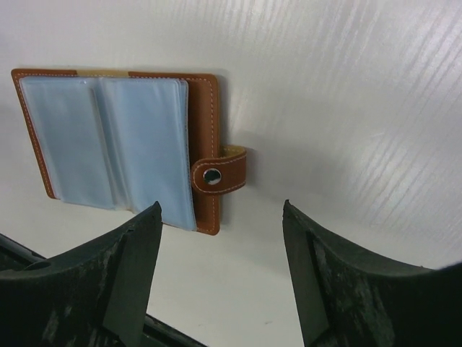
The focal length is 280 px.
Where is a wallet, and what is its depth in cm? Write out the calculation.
Position in the image: (124, 140)
Edges: (125, 209), (130, 71)
Apparent size = √((130 − 125)² + (209 − 71)²) = 138 px
Real size ≈ 9.7 cm
Depth = focal length × real size ÷ apparent size = 280 × 9.7 ÷ 138 = 19.7 cm
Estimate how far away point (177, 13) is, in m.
0.153
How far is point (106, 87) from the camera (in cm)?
17.3
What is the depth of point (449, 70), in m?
0.126
